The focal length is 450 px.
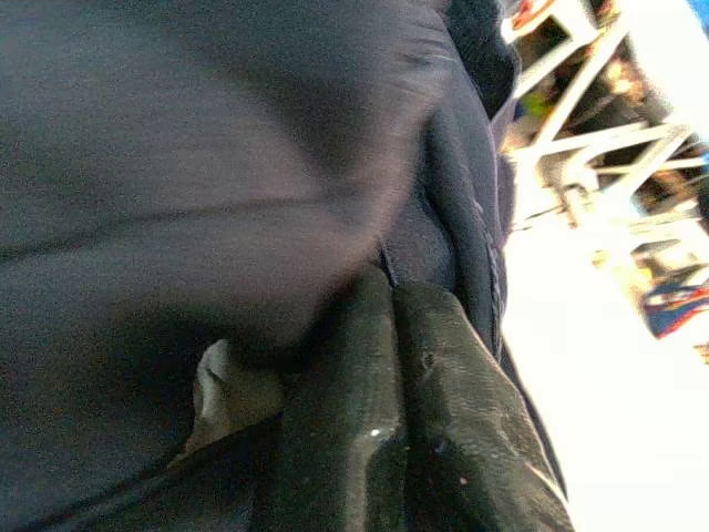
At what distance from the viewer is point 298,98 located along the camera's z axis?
0.207 feet

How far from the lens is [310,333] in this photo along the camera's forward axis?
72 mm

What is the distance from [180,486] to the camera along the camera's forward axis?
0.071m

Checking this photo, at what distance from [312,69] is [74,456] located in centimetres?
6.8

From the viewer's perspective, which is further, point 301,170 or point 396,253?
point 396,253

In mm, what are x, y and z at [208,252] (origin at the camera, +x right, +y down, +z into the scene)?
(-20, -2, 59)

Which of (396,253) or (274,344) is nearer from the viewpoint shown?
(274,344)

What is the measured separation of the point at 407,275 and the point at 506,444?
53 mm

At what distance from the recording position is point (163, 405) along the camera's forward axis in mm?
73

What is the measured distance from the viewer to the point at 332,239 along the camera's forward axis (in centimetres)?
6.9

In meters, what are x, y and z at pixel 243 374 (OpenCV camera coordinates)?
(-0.019, 0.018, 0.075)

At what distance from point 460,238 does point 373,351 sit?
5.7 centimetres

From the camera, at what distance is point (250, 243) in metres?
0.061

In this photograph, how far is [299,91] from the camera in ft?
0.206

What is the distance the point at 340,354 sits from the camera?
0.062 m

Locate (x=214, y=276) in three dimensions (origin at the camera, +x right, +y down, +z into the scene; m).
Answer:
(-0.019, 0.001, 0.060)

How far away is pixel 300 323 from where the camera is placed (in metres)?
0.070

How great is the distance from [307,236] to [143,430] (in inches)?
1.63

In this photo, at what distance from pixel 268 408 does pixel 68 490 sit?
3.1 cm

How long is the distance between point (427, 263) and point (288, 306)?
0.048 m
